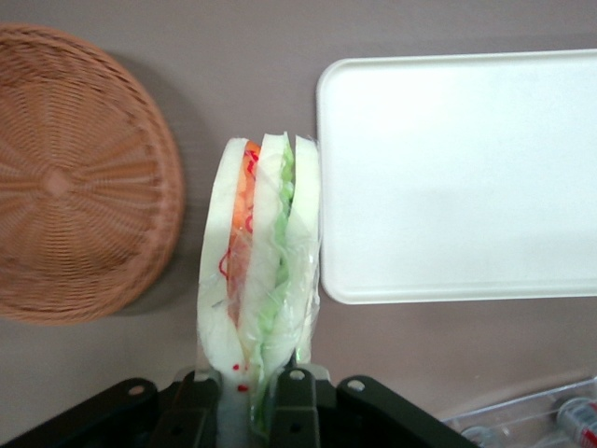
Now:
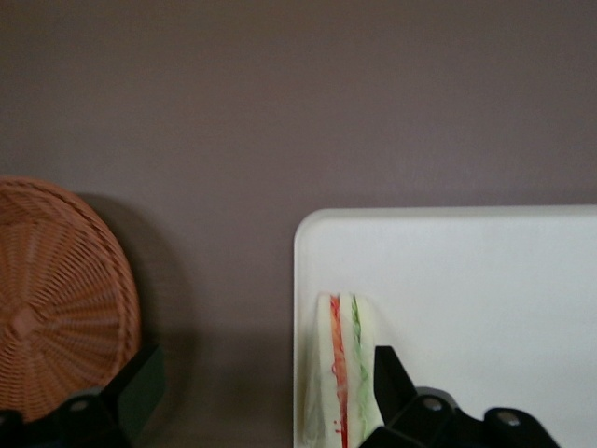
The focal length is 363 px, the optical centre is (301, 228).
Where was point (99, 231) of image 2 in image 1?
[127, 82]
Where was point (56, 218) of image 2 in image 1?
[68, 75]
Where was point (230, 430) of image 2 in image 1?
hidden
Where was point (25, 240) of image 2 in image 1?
[37, 101]
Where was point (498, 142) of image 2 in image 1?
out of view
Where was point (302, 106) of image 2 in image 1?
out of view
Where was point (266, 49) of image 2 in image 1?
out of view
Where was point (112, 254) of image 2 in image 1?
[145, 105]
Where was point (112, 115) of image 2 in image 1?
out of view
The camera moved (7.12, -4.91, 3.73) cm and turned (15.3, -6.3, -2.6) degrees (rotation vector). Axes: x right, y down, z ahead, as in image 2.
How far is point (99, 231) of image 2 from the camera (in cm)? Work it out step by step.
In image 1: (127, 82)
Lens distortion: small
Without the rotation = (127, 82) rotated by (-15.3, 6.3, 2.6) degrees = (187, 184)
Shift in x = 187 - 99 = 88 px
Pixels from centre = 187 - 301 = -114 px
Depth = (focal length * move right - pixels from centre * move ahead) / shift = (363 * 7.12 - (-114) * 3.73) / 88 = (2584.56 - (-425.22)) / 88 = 3009.78 / 88 = 34.2 cm
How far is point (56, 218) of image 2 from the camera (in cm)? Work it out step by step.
In image 1: (68, 75)
Lens distortion: small
Without the rotation = (68, 75) rotated by (-15.3, 6.3, 2.6) degrees = (139, 177)
Shift in x = 139 - 56 = 83 px
Pixels from centre = 139 - 301 = -162 px
Depth = (focal length * move right - pixels from centre * move ahead) / shift = (363 * 7.12 - (-162) * 3.73) / 83 = (2584.56 - (-604.26)) / 83 = 3188.82 / 83 = 38.4 cm
